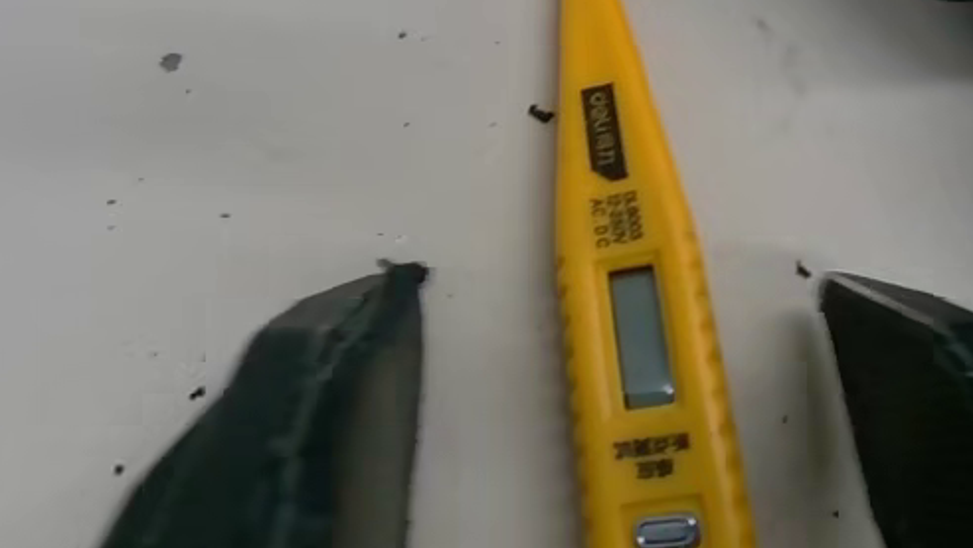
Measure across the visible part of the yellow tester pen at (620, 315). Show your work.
True span ~ 1.8 cm
Opposite edges: (565, 322), (710, 304)
Apparent span = sqrt((710 - 565)**2 + (322 - 304)**2) = 146 px
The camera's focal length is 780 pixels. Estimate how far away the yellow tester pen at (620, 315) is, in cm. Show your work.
Depth = focal length * true span / apparent span = 780 * 1.8 / 146 = 9.6 cm
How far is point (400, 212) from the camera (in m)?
0.116
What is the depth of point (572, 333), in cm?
9.7
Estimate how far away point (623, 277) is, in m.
0.097
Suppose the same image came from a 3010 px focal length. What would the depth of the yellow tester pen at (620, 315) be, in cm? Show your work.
Depth = focal length * true span / apparent span = 3010 * 1.8 / 146 = 37.1 cm
